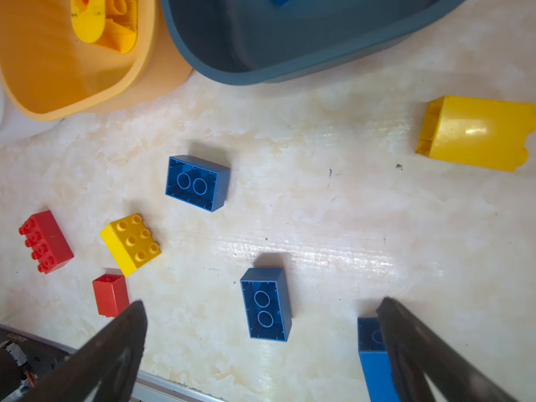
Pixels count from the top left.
Query: I want to point straight at the blue brick at (371, 346). In my camera view, up or down? Answer in a sentence.
Result: I'd say down.
Query: Please say whether the blue brick at (371, 346) lies to the right of the robot's hand.
Result: yes
Query: How far is the blue brick at (371, 346) beyond where the jaws currently end, along the gripper axis (meters)? Tell me briefly.
Result: Still 0.035 m.
Query: how far do the fingers have to go forward to get to the blue lego at (263, 282)
(in meters) Answer in a sentence.
Result: The blue lego at (263, 282) is 0.075 m ahead.
